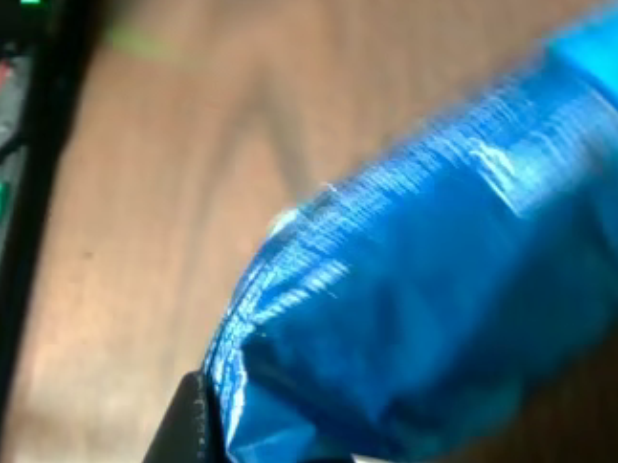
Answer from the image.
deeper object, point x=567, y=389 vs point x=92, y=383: Point x=92, y=383.
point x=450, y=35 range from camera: 0.17 m.
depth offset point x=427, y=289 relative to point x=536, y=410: -0.03 m.
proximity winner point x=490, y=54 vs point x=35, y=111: Point x=490, y=54.
